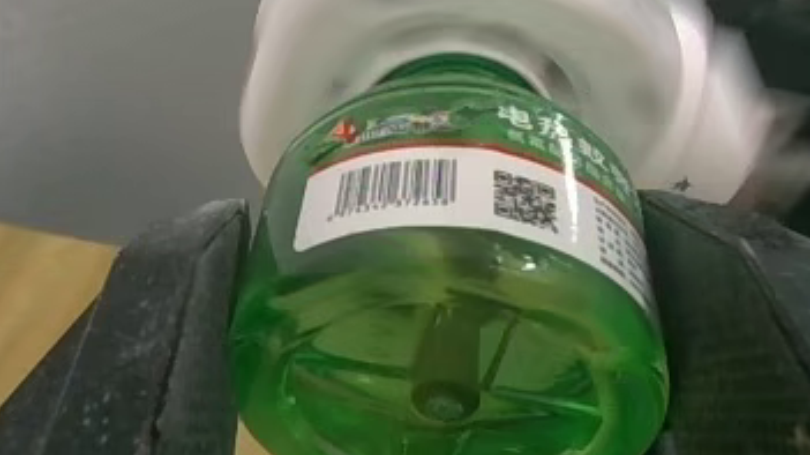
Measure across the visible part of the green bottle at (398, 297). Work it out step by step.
Real size ~ 3.7 cm
Edge pixels: (235, 325), (642, 256)
Apparent size = sqrt((642 - 235)**2 + (325 - 256)**2) = 413 px
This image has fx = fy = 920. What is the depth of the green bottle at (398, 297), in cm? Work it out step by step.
Depth = focal length * real size / apparent size = 920 * 3.7 / 413 = 8.2 cm
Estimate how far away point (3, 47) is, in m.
0.739
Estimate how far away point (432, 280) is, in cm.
7.6
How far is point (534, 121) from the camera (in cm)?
8.7
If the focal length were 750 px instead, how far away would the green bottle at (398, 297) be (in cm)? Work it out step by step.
Depth = focal length * real size / apparent size = 750 * 3.7 / 413 = 6.7 cm
